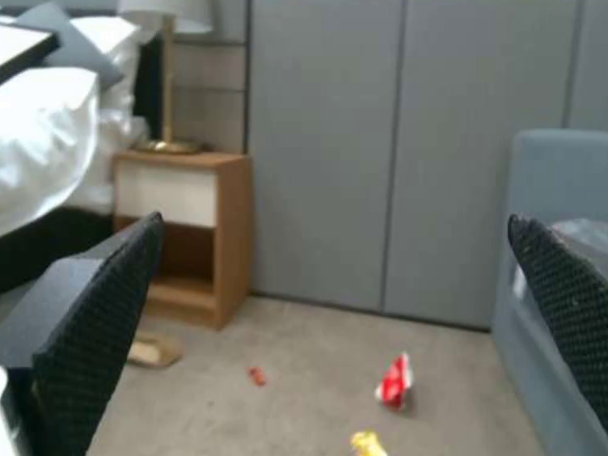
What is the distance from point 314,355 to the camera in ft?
4.361

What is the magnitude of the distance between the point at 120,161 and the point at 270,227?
2.003ft

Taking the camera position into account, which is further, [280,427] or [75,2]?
[75,2]

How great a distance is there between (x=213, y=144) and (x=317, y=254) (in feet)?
1.820

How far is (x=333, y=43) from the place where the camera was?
4.817 ft

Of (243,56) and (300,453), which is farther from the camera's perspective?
(243,56)

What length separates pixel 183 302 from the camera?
1.454 metres

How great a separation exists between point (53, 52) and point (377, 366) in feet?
4.055

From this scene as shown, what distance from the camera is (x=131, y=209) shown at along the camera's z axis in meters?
1.380

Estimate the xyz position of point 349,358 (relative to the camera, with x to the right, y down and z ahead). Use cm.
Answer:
(15.2, 32.8, 132.5)

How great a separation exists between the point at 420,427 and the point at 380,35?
1.002 m

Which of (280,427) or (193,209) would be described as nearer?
(280,427)

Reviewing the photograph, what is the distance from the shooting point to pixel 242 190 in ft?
5.027

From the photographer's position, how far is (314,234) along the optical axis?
5.352ft

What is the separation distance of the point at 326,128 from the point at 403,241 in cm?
45.2

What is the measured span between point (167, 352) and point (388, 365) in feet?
2.308

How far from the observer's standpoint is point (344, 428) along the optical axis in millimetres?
1008

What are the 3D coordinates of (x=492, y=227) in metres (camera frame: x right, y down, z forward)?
(0.705, -0.001, 1.469)

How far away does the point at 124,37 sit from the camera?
4.789 ft

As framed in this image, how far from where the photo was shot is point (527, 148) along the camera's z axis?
49.05 inches

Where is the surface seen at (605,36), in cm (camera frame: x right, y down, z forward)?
(98.8, -47.1, 127.2)
